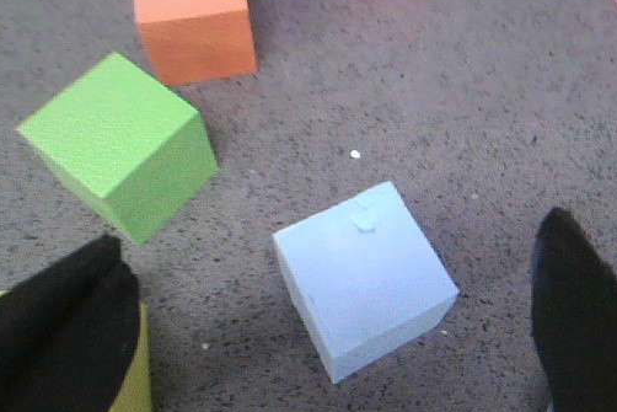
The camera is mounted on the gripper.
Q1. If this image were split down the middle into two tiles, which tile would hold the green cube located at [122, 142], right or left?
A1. Left

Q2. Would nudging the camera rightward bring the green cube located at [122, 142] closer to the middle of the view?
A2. No

